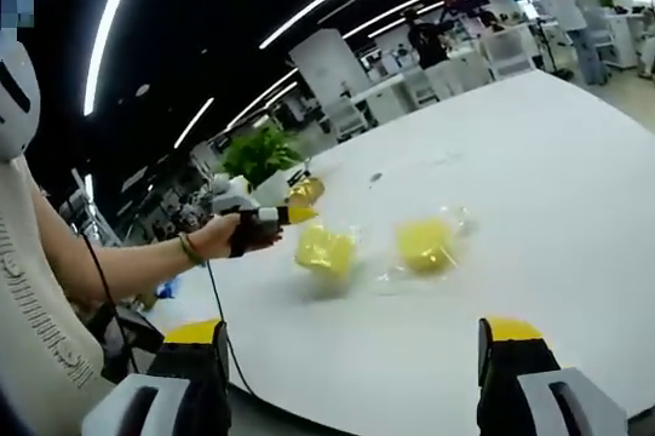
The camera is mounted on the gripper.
Suppose the image is mirrored top-to-bottom; is the potted plant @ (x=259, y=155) then positioned lower in it than the small yellow silicone block @ (x=323, y=252)?
yes
Which side of the photo, bottom or top, should a crop start from so that the small yellow silicone block @ (x=323, y=252) disappears before the potted plant?
bottom
Would the small yellow silicone block @ (x=323, y=252) lead if the small yellow silicone block @ (x=323, y=252) and the potted plant got reeled in toward the camera together?
yes
If the potted plant and the small yellow silicone block @ (x=323, y=252) swapped places, would the potted plant end up farther from the camera than it is now?
no
